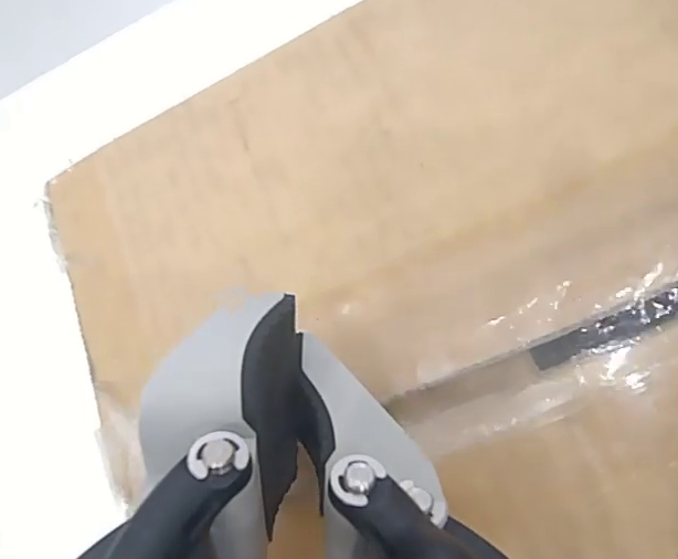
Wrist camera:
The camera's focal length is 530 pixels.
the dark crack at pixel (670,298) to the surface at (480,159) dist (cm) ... 5.9
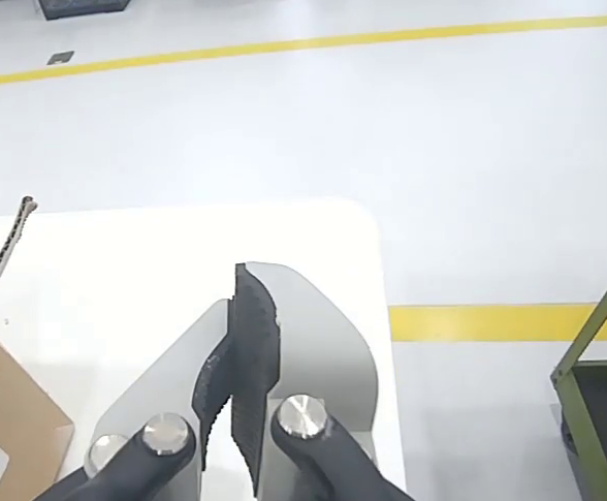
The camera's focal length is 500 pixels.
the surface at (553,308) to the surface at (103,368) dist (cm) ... 106.9
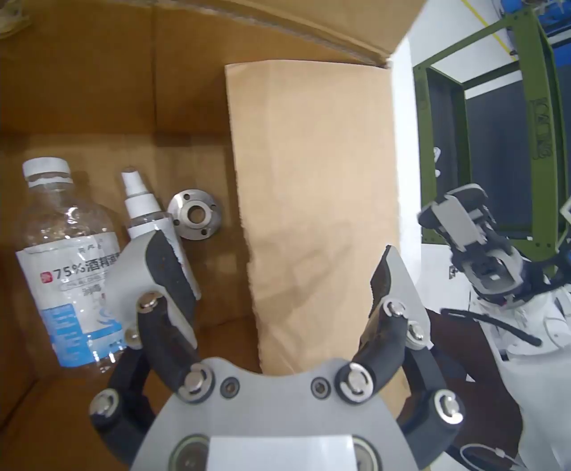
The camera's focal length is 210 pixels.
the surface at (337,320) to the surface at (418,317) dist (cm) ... 9.1
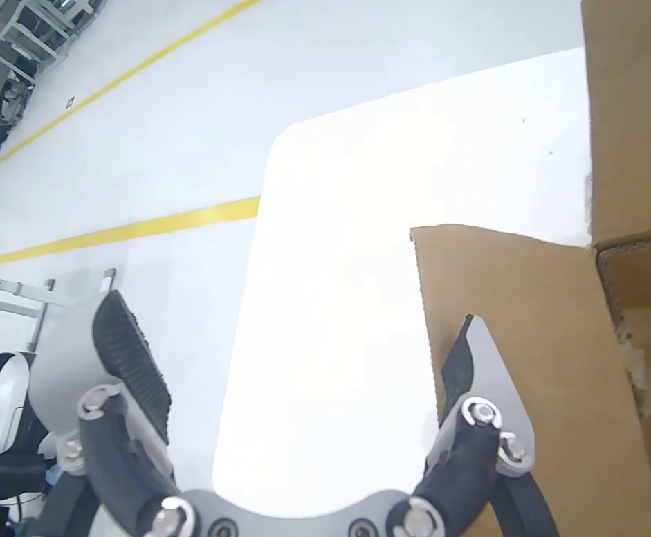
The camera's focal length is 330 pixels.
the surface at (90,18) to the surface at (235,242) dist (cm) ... 410.2
